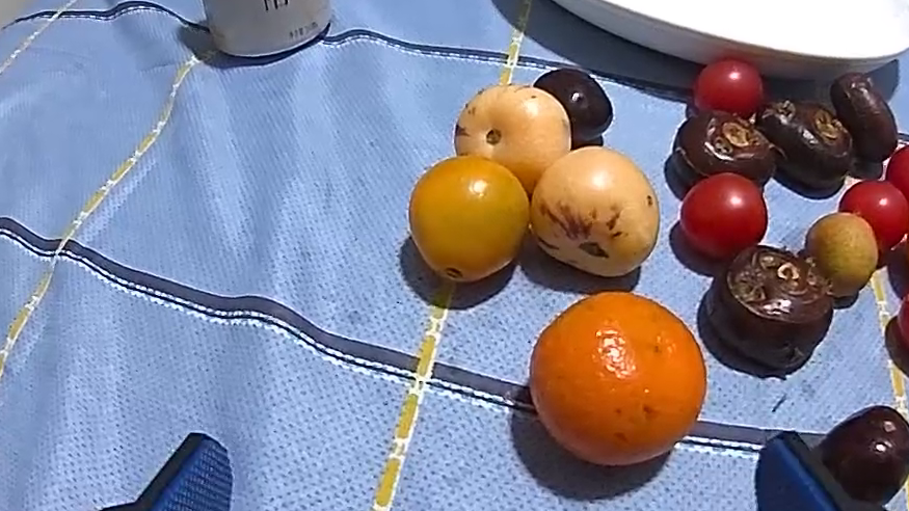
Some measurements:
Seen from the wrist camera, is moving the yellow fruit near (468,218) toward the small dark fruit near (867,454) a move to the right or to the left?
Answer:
right
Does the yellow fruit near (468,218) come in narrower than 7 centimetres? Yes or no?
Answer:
yes
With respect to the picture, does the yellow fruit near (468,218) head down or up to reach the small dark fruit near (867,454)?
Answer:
down
